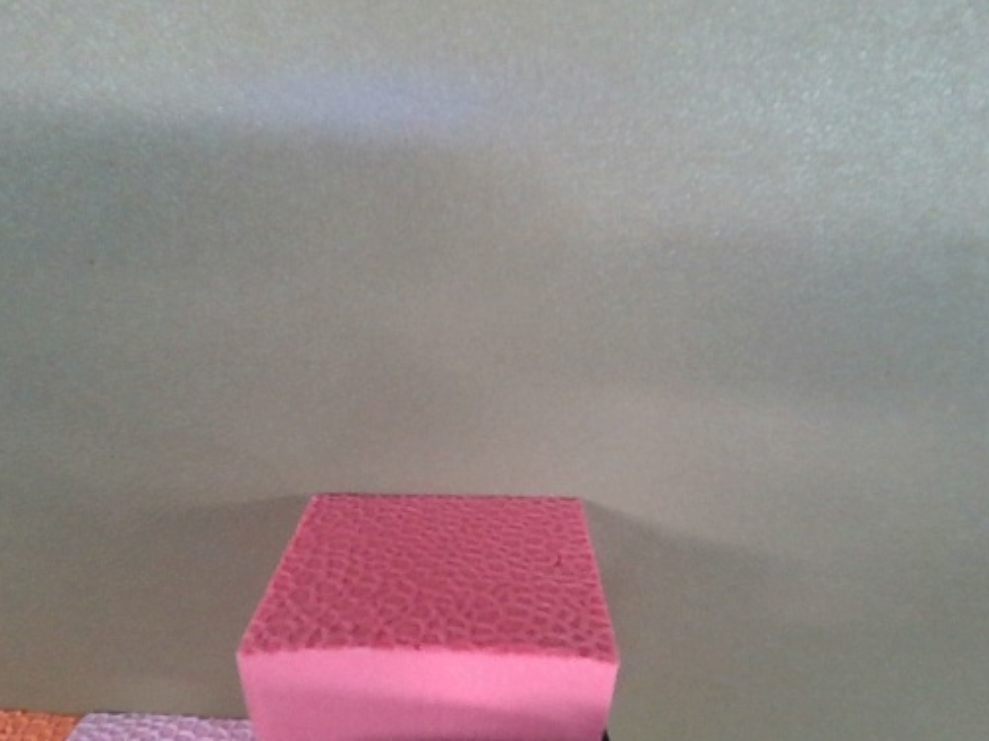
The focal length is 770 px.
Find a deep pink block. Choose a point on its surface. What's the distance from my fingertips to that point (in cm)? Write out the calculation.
Where the fingertips would meet: at (441, 726), depth ~ 16.4 cm
Deep pink block: at (428, 657), depth ~ 11.0 cm
Forward = object depth - fingertip depth = 11.0 - 16.4 = -5.4 cm
Right of the fingertips ~ 0.2 cm
Down from the fingertips ~ -3.0 cm
Distance = sqrt(forward**2 + right**2 + down**2) = sqrt((-5.4)**2 + 0.2**2 + (-3.0)**2) = 6.2 cm
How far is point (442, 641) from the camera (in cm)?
11.2
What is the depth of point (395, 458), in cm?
16.7
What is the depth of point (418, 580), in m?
0.130
